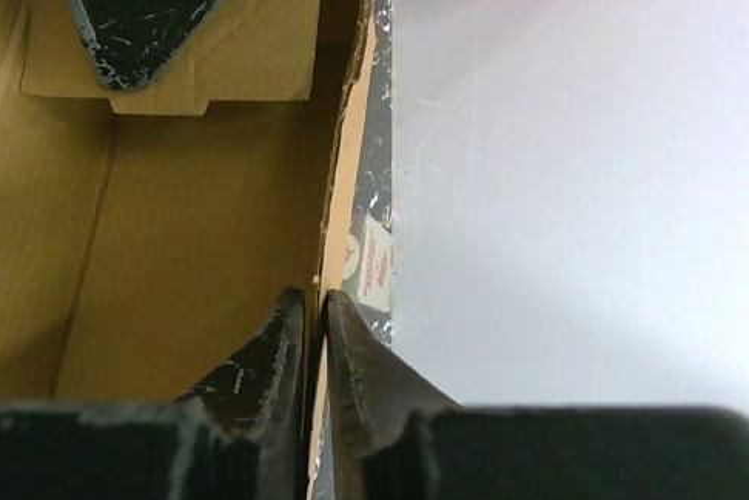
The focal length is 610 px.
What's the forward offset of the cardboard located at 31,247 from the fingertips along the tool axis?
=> 2.7 cm
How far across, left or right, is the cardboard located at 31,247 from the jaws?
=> 8.3 cm to the left
